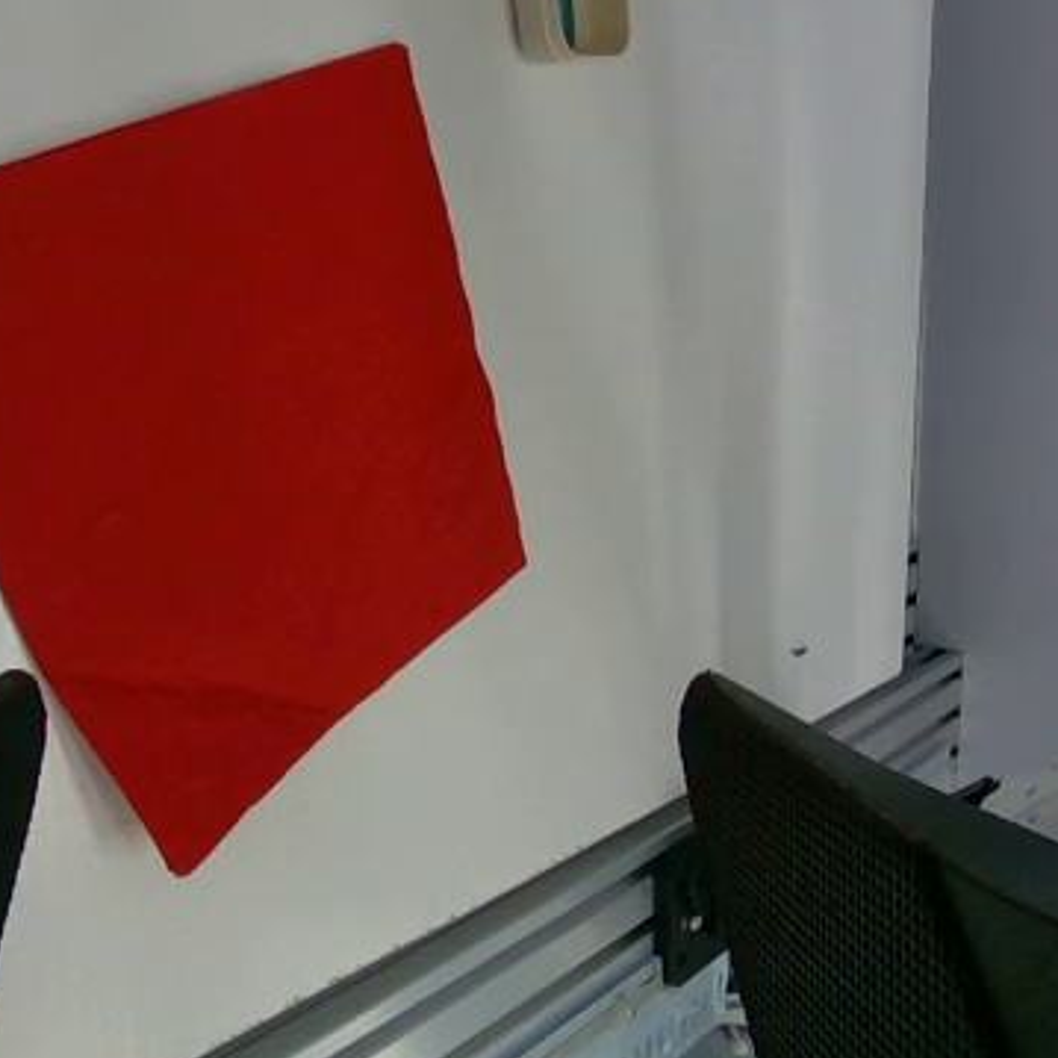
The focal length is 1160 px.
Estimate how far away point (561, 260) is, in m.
0.462
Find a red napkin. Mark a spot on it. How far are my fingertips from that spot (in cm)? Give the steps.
Where the fingertips would meet: at (357, 688), depth ~ 14.9 cm
Red napkin: at (193, 319), depth ~ 33.9 cm
Ahead = object depth - fingertip depth = 33.9 - 14.9 = 19.0 cm
Right of the fingertips ~ -5.2 cm
Down from the fingertips ~ -8.5 cm
Distance = sqrt(ahead**2 + right**2 + down**2) = sqrt(19.0**2 + (-5.2)**2 + (-8.5)**2) = 21.5 cm
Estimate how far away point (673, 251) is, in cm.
51.9
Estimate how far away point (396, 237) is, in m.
0.394
